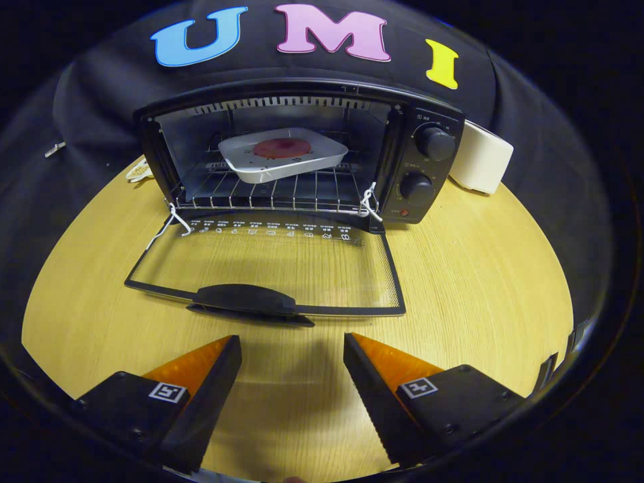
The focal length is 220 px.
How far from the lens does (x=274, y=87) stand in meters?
0.13

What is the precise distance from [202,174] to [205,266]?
0.15 meters

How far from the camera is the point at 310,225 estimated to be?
0.27m

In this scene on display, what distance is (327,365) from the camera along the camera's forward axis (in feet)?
0.52

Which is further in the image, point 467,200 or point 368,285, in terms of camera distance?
point 467,200

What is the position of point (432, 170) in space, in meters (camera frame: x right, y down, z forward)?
(0.116, -0.085, 0.197)

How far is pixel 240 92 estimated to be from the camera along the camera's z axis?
4.98 inches

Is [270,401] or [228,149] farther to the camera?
[228,149]

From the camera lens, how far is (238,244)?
0.795 feet

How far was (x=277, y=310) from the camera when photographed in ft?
0.51

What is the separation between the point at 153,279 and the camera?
7.71 inches

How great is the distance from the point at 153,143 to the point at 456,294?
0.39 meters

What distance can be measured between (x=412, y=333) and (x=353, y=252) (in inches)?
4.73

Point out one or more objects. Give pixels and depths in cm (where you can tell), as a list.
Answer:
- black toaster oven (300, 151): 24.4 cm
- wire rack (273, 191)

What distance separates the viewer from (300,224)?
269 mm

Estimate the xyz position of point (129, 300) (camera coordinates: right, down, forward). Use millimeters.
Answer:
(-219, 77, 171)

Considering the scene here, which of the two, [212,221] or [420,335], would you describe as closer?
[420,335]

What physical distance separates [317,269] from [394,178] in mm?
134
